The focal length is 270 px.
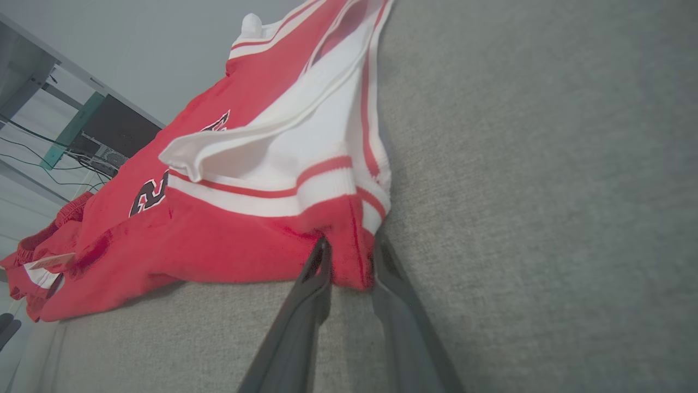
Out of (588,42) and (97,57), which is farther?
(97,57)

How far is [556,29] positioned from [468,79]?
34mm

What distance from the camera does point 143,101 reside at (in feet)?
2.30

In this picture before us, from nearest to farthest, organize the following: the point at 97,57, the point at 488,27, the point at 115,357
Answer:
1. the point at 488,27
2. the point at 115,357
3. the point at 97,57

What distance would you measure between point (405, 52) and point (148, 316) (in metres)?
0.21

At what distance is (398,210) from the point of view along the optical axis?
0.10 meters

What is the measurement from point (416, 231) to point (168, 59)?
774mm

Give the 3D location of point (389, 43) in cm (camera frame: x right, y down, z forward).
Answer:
(2.3, -8.2, 14.6)

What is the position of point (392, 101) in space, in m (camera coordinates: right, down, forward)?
(0.020, -0.042, 0.122)

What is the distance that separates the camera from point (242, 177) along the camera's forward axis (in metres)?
0.14

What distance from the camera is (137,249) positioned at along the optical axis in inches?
7.41

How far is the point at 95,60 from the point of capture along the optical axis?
60.4cm

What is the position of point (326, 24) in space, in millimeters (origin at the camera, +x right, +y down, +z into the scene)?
(-14, -114, 179)

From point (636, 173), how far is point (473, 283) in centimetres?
4.9

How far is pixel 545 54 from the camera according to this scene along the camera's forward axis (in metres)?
0.09

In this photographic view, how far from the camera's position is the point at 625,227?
0.203ft

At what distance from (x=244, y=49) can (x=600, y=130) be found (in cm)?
27.7

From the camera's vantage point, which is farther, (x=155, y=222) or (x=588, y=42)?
(x=155, y=222)

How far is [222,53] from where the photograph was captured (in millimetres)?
630

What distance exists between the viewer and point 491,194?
0.08 metres

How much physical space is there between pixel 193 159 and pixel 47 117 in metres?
1.99

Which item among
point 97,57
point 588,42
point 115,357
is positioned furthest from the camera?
point 97,57
